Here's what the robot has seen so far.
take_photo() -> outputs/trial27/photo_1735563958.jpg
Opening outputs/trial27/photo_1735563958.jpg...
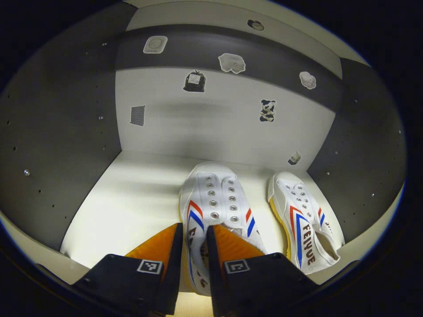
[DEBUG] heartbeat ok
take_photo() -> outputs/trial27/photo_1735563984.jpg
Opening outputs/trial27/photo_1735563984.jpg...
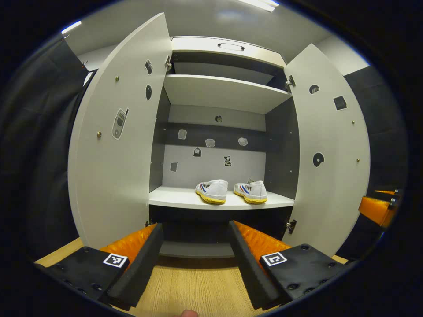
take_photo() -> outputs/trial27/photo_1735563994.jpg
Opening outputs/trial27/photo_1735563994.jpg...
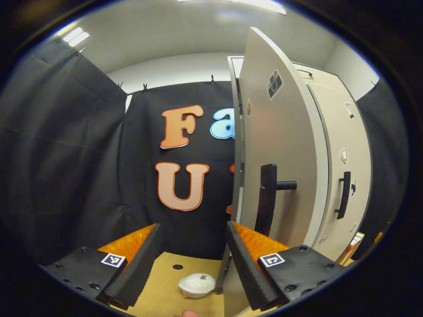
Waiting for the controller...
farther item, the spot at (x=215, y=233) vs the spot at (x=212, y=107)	spot at (x=212, y=107)
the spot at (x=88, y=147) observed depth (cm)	52.1
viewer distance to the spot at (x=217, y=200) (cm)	75.4
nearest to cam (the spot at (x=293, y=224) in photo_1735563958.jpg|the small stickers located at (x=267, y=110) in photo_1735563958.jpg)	spot at (x=293, y=224) in photo_1735563958.jpg
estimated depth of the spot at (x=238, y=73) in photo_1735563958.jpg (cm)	19.0
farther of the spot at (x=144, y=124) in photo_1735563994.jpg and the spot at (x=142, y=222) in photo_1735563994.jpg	spot at (x=144, y=124) in photo_1735563994.jpg
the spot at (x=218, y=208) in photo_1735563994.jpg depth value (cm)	74.7
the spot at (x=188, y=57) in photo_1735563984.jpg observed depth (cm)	45.9
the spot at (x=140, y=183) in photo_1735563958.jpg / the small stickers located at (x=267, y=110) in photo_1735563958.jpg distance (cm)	28.4
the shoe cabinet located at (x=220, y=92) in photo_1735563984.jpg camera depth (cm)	51.5
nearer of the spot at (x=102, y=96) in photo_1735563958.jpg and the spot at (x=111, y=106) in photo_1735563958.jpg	spot at (x=102, y=96) in photo_1735563958.jpg
